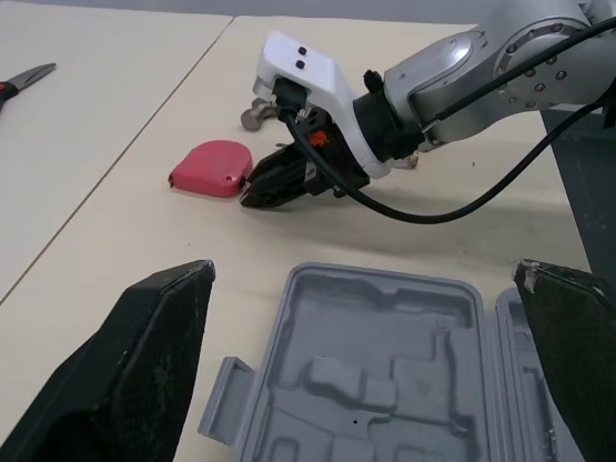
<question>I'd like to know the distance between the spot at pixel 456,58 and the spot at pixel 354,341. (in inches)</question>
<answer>roughly 7.0 inches</answer>
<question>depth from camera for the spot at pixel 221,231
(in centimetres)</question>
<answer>roughly 33.7 centimetres</answer>
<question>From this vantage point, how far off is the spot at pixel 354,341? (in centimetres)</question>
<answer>roughly 25.9 centimetres</answer>
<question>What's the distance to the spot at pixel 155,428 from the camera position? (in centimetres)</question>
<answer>roughly 6.9 centimetres</answer>
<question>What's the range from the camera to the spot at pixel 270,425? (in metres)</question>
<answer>roughly 0.224 metres</answer>
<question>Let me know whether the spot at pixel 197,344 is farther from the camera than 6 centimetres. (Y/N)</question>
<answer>Y</answer>
